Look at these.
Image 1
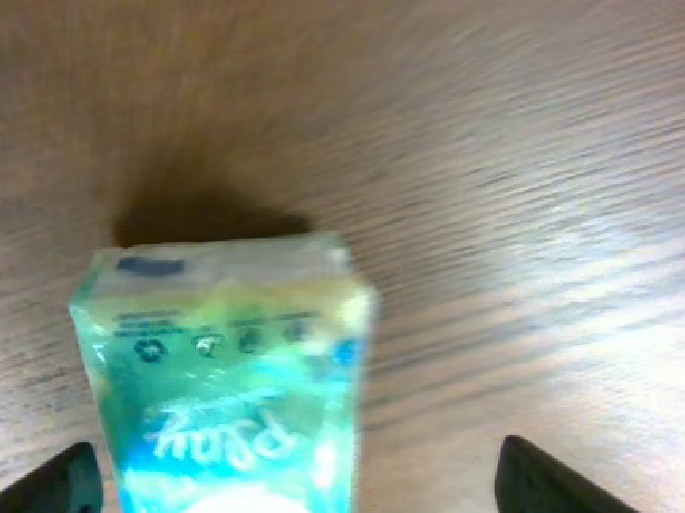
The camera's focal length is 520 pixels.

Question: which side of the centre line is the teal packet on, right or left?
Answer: Left

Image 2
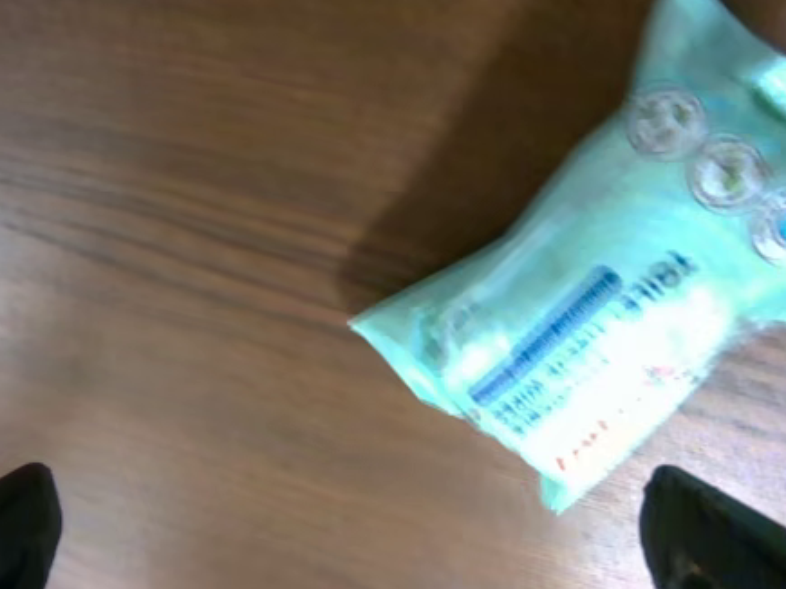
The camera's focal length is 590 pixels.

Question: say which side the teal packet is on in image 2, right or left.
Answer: Right

